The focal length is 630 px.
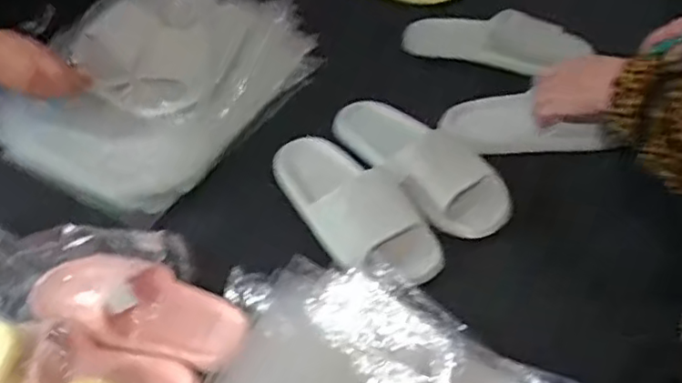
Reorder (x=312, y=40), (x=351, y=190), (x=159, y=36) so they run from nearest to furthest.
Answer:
1. (x=351, y=190)
2. (x=159, y=36)
3. (x=312, y=40)

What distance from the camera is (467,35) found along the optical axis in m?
1.08

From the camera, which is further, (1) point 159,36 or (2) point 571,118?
(1) point 159,36

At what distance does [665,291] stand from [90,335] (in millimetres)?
679

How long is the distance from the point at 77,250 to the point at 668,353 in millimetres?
765

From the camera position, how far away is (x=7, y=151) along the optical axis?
906 mm

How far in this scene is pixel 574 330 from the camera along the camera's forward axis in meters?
0.87

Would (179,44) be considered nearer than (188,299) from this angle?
No

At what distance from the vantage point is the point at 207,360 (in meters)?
0.64

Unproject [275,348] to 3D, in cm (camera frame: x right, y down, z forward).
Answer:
(-6.4, 15.4, 60.7)

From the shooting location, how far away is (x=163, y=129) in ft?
2.76

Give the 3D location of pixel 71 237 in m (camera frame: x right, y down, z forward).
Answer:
(-0.313, 0.054, 0.712)

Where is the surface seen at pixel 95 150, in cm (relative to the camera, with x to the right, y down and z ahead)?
(-35.2, -5.9, 88.7)

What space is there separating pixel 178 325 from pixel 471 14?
0.75 metres

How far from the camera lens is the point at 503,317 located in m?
0.86

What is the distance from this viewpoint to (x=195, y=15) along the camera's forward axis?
3.179 feet

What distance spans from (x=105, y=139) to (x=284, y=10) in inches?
15.77

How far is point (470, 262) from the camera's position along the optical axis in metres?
0.81

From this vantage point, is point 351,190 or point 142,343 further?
point 351,190

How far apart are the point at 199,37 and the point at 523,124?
505 mm

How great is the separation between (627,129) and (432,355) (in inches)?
13.33

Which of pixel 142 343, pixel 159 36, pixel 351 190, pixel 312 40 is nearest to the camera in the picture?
pixel 142 343

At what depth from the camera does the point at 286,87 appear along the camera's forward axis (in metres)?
1.04
